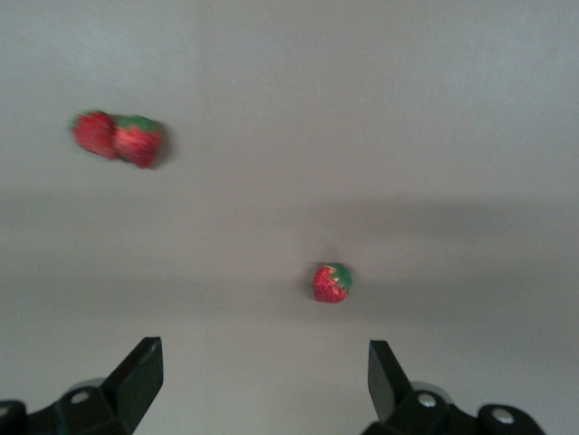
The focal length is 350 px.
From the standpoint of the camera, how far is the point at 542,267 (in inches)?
11.93

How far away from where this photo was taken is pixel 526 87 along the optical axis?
0.263 m

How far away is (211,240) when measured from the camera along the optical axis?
0.296 metres

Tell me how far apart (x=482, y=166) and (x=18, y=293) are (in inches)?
16.18

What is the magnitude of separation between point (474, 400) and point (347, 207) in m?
0.233

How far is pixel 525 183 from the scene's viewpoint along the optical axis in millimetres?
283

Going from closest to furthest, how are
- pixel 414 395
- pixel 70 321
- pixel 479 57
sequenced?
1. pixel 414 395
2. pixel 479 57
3. pixel 70 321

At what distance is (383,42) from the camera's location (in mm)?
256

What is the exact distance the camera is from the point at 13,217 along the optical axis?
11.41 inches

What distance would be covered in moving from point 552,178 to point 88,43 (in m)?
0.376

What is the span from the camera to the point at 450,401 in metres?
0.339

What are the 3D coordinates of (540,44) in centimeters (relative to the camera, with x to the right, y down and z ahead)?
(18.3, -12.8, 25.6)

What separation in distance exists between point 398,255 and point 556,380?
207 mm

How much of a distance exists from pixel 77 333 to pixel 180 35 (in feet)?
0.894

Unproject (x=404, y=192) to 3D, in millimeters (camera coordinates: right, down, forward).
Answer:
(92, -21, 285)

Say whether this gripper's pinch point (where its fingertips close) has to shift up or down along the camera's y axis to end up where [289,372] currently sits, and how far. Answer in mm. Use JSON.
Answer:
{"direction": "down", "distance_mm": 86}

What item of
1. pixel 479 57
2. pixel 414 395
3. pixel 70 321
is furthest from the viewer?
pixel 70 321

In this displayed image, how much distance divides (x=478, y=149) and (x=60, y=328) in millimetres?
394

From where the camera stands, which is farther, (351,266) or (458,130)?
(351,266)

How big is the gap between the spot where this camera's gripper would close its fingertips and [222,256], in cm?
14.7

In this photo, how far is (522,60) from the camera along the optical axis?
258 millimetres

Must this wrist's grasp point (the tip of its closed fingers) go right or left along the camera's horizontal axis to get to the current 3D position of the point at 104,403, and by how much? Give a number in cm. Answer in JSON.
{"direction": "left", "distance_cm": 4.3}

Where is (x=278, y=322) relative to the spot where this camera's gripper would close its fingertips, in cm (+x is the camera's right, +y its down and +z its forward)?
(-0.2, 3.4, 15.3)

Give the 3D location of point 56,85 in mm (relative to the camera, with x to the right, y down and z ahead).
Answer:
(-179, -101, 264)

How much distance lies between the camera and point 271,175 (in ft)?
0.928

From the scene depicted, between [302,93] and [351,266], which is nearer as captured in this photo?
[302,93]

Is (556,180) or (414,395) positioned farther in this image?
(556,180)
